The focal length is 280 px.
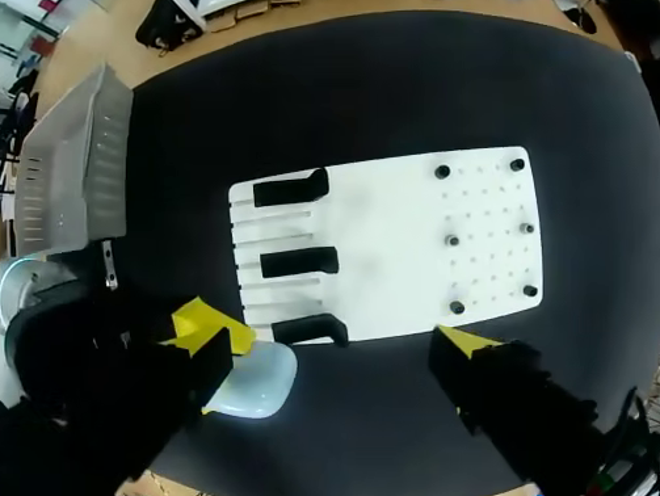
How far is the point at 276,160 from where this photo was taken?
251 mm

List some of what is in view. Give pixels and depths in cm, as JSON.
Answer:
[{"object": "case", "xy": [259, 382], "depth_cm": 10.6}]

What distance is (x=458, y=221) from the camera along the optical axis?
226 millimetres

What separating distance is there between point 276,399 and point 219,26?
157.6 cm

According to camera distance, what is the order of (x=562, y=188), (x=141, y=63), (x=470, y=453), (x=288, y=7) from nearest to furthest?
(x=562, y=188), (x=470, y=453), (x=288, y=7), (x=141, y=63)

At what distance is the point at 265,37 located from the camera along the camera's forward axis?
24.9 cm

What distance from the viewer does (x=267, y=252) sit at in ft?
0.752

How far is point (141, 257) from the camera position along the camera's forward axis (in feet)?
0.920

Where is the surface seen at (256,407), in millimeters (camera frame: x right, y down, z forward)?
(-31, 68, 101)

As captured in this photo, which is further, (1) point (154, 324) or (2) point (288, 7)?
(2) point (288, 7)

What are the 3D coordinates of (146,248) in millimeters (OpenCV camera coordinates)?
(-219, 4, 279)

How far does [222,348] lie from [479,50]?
347 millimetres

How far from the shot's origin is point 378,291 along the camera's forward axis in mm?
239

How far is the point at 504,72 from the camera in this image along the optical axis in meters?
0.212

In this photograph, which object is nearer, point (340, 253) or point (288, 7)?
point (340, 253)

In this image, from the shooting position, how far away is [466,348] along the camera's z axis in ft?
0.265

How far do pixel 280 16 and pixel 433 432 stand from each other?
5.087 ft

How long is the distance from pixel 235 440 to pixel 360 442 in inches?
6.14
